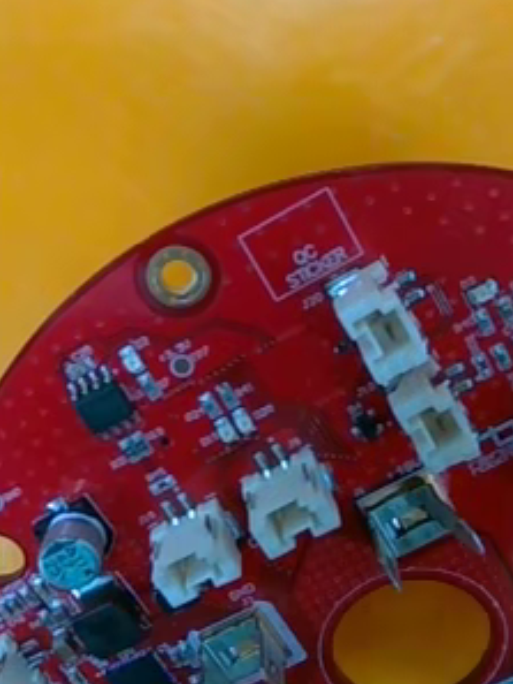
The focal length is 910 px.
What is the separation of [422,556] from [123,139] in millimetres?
63

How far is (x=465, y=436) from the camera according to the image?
0.315 feet

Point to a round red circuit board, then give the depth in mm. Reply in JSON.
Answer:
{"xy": [307, 415], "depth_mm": 103}

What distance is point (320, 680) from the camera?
11.5 cm

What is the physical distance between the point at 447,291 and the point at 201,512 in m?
0.038

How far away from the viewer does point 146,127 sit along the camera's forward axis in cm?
11.3

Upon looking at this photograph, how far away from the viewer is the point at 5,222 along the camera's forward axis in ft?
0.387

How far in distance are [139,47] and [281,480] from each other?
55 millimetres

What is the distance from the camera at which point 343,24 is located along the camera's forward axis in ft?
0.355

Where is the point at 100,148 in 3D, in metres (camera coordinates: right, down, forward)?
(-0.020, -0.024, 0.114)

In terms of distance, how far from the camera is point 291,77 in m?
0.110

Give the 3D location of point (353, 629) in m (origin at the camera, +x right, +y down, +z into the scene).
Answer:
(0.012, 0.036, 0.113)

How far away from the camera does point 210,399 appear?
0.103m

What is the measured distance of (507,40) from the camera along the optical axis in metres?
0.107

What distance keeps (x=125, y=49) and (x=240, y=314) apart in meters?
0.037
